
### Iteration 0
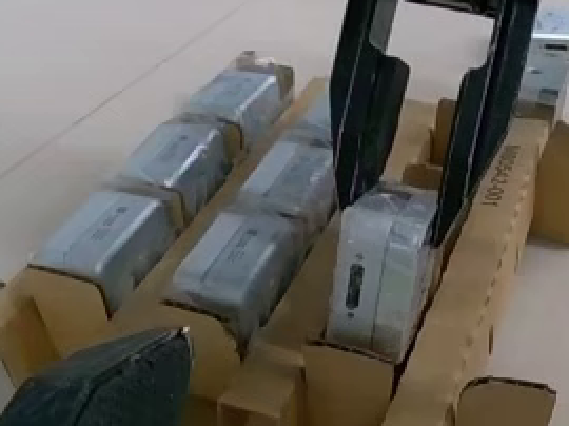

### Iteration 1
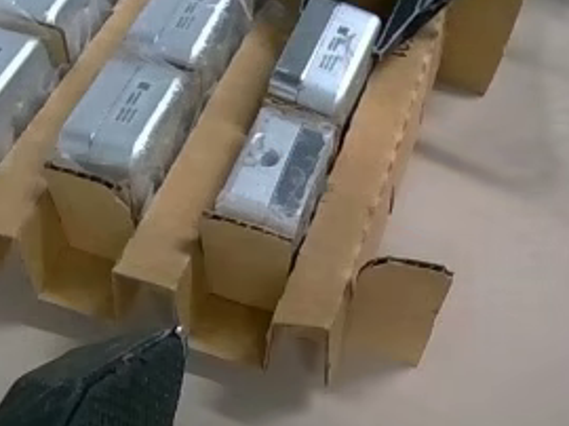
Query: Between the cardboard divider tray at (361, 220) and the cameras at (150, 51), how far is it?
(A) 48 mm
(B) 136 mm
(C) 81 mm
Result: C
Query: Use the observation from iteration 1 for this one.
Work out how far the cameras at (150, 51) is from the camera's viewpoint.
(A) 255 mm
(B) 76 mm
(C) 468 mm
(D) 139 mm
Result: A
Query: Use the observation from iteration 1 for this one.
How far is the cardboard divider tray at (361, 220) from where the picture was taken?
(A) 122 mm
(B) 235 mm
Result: B
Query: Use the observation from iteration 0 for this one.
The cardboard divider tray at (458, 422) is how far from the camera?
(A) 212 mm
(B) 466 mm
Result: A
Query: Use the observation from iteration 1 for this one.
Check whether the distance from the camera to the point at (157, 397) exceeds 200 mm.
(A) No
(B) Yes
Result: A
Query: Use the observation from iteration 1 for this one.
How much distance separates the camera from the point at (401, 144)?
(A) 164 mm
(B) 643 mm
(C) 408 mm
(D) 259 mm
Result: D
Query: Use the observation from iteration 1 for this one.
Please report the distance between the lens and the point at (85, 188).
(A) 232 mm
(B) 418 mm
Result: A
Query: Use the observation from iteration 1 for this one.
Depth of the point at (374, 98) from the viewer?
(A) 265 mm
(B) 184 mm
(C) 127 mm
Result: A
